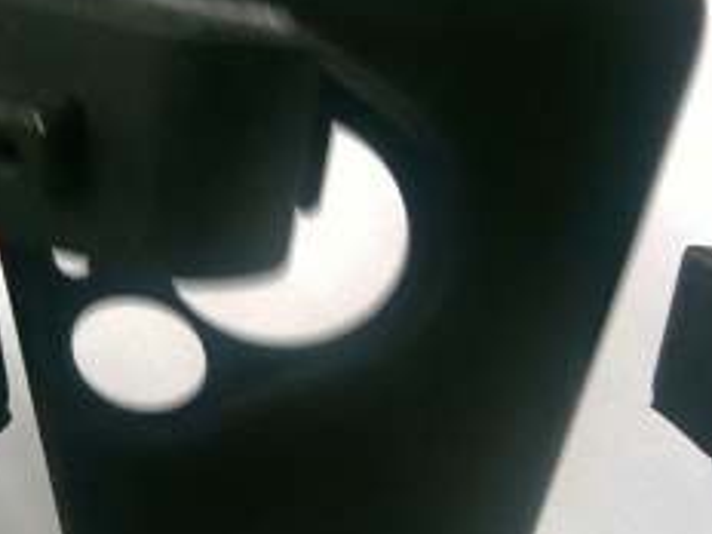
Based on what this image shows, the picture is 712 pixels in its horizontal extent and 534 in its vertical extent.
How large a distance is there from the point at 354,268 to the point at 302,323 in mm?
31

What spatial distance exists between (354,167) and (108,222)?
9.71 inches

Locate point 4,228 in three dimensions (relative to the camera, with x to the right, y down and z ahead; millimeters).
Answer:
(-34, -4, 61)

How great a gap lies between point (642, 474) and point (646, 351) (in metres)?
0.041

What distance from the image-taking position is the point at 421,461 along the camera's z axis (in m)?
0.114

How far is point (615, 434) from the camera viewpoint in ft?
0.669

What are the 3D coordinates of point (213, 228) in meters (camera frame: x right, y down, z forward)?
(-0.013, -0.003, 0.059)

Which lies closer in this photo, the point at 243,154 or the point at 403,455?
the point at 243,154

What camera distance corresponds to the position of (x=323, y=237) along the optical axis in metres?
0.279

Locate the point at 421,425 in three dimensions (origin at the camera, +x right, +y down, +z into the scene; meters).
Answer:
(0.010, 0.026, 0.110)

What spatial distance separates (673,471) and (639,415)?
0.018 m

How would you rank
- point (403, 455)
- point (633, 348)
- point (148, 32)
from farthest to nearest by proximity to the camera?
point (633, 348)
point (403, 455)
point (148, 32)

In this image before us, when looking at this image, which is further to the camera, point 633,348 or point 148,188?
point 633,348

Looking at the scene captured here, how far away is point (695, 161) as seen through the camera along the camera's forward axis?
0.263 metres

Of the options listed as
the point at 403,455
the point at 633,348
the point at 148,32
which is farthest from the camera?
the point at 633,348

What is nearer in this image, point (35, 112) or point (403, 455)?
point (35, 112)

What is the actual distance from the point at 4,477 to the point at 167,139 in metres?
0.234

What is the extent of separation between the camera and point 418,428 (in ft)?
0.363

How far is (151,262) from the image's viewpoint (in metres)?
0.061

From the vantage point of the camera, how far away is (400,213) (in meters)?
0.279

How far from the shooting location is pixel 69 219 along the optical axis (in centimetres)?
6.0

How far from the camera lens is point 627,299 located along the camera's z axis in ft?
0.757
